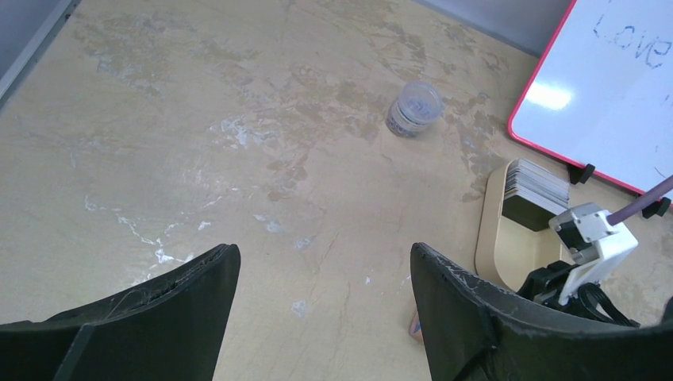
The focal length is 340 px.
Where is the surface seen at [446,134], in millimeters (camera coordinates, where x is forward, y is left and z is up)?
(499, -153, 87)

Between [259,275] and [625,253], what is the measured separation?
12.63 inches

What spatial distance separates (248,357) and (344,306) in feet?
0.360

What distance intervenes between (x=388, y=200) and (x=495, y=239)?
0.138 m

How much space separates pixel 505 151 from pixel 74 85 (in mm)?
566

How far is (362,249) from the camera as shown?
1.319 ft

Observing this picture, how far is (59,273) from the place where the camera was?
307 mm

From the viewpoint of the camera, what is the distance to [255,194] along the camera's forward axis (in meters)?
0.385

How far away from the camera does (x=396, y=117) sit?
446mm

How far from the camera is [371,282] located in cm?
39.3

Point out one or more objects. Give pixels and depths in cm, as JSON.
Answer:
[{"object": "credit cards", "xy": [536, 181], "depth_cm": 44.2}, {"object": "tan tin", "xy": [507, 255], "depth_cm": 45.8}]

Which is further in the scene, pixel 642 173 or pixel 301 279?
pixel 642 173

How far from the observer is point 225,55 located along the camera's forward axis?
16.97 inches

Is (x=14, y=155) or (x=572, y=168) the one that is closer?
(x=14, y=155)

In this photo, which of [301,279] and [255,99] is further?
[255,99]

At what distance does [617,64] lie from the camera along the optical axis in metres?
0.486

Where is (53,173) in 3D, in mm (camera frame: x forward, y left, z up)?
(331, 283, 20)

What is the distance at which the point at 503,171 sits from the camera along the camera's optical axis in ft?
1.507
